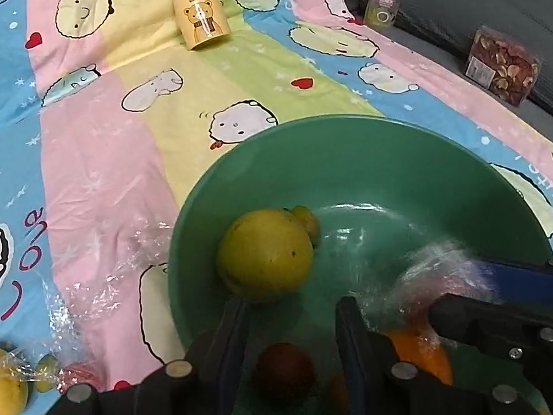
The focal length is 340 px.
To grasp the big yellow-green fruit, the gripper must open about 5.5 cm.
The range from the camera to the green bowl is 22.9 cm.
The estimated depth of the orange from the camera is 13.7 cm.
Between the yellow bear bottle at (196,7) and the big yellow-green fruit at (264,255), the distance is 40.1 cm.
